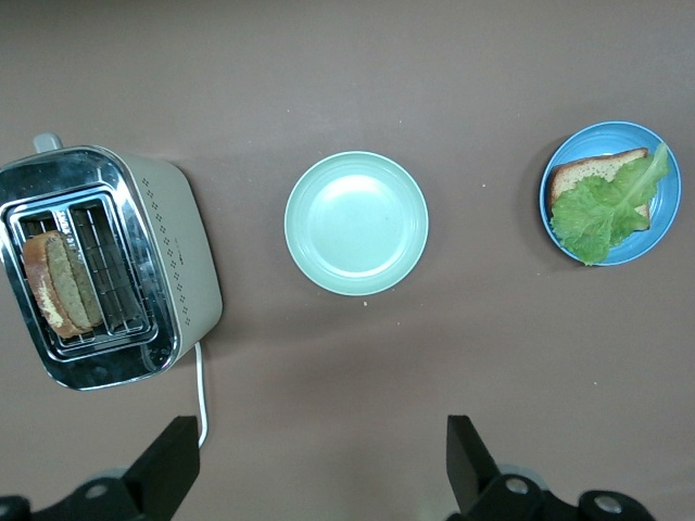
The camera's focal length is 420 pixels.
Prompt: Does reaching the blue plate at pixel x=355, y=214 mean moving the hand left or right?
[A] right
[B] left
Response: A

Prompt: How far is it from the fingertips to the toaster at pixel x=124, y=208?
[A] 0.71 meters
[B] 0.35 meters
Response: B

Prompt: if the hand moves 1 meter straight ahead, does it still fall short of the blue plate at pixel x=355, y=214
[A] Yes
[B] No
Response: B

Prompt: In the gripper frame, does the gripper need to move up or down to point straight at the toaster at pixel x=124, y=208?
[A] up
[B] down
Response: A

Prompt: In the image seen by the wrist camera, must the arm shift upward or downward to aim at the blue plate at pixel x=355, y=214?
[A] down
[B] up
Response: B

